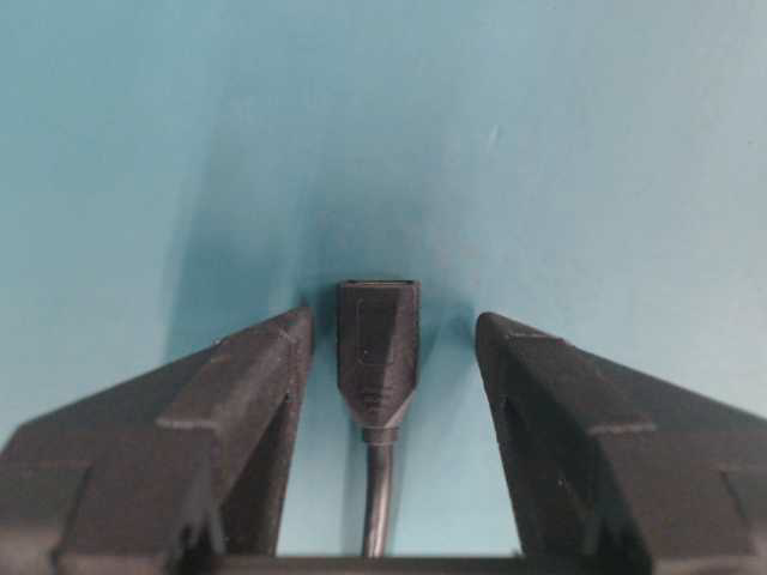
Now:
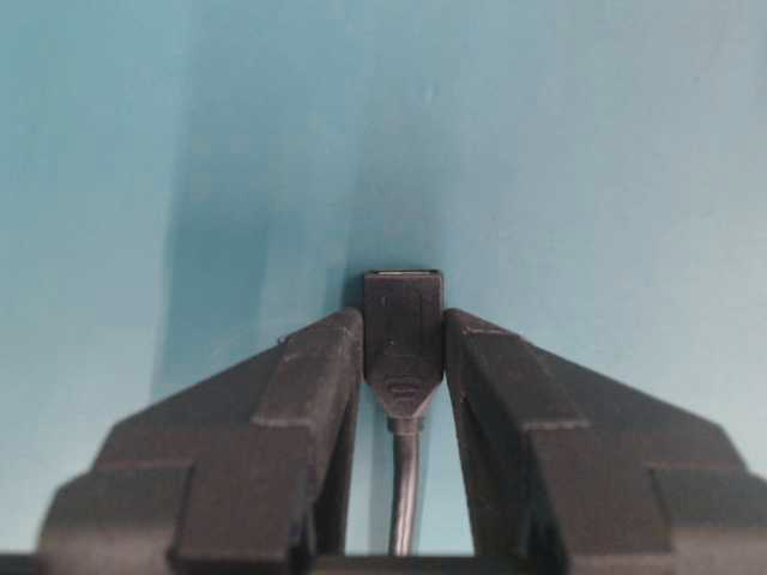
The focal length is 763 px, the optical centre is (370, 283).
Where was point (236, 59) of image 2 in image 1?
[320, 95]
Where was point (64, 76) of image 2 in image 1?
[150, 95]
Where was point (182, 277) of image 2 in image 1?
[244, 301]
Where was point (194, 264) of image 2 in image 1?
[257, 289]
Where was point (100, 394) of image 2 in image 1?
hidden
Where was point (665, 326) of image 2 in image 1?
[702, 387]
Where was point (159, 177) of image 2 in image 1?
[233, 202]
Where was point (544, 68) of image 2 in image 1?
[611, 132]
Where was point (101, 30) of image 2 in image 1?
[192, 55]
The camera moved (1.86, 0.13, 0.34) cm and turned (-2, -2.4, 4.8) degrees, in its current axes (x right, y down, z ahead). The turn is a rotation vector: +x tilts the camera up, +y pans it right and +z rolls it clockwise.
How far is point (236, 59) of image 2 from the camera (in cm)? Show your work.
In image 1: (320, 95)
Lens distortion: small
With the camera's turn undone = (320, 95) rotated by (2, 2.4, -4.8) degrees = (335, 71)
Parallax in x = 335 − 236 = 99 px
Pixels from centre = 335 − 370 = -35 px
Depth = (focal length × move right − pixels from centre × move ahead) / parallax = (763 × 1.86 − (-35) × 0.34) / 99 = (1419.18 − (-11.9)) / 99 = 1431.08 / 99 = 14.5 cm
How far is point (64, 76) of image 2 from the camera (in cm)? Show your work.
In image 1: (150, 95)
Lens distortion: small
With the camera's turn undone = (150, 95) rotated by (2, 2.4, -4.8) degrees = (166, 87)
Parallax in x = 166 − 64 = 102 px
Pixels from centre = 166 − 370 = -204 px
Depth = (focal length × move right − pixels from centre × move ahead) / parallax = (763 × 1.86 − (-204) × 0.34) / 102 = (1419.18 − (-69.36)) / 102 = 1488.54 / 102 = 14.6 cm
